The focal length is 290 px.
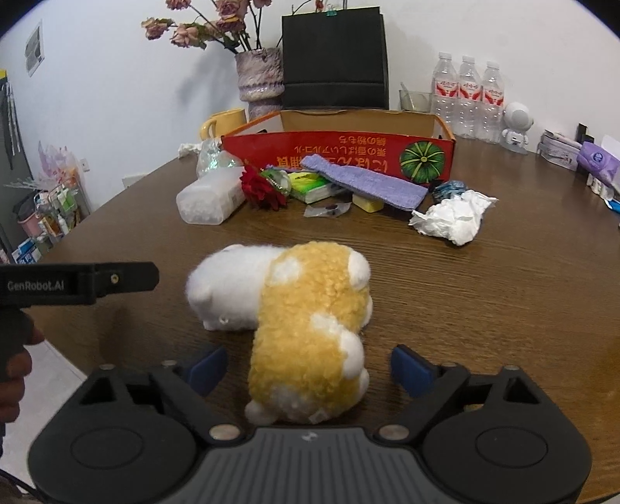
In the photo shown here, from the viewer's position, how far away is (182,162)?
56.9 centimetres

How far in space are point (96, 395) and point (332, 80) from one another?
72.7 centimetres

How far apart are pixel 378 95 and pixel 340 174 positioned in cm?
41.7

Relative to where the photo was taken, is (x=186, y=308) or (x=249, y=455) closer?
(x=249, y=455)

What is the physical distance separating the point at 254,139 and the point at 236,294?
296mm

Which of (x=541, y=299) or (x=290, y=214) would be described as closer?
(x=541, y=299)

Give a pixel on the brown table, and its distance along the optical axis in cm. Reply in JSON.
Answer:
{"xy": [484, 310], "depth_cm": 18.7}

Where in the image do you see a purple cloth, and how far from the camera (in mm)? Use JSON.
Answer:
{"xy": [364, 180], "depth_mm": 300}

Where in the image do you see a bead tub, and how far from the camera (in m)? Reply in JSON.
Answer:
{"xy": [211, 198], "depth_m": 0.295}

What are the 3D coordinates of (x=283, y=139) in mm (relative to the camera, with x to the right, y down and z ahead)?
(-38, -190, 357)

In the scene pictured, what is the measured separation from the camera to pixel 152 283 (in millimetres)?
169

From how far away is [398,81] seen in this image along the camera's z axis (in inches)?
23.86

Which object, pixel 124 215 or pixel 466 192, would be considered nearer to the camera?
pixel 466 192

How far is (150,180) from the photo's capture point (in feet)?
1.686

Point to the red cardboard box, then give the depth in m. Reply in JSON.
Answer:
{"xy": [337, 155], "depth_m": 0.354}

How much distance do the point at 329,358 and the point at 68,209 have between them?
6.145 feet

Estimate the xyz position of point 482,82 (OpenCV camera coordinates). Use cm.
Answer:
(42.1, -48.6, 49.1)

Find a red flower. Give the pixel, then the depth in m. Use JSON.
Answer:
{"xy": [264, 190], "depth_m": 0.301}

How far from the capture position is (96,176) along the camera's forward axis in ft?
4.032

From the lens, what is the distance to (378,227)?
0.920 feet

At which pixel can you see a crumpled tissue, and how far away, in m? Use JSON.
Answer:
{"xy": [453, 217], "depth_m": 0.238}

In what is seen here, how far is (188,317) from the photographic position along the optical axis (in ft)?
0.681

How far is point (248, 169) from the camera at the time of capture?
308 mm
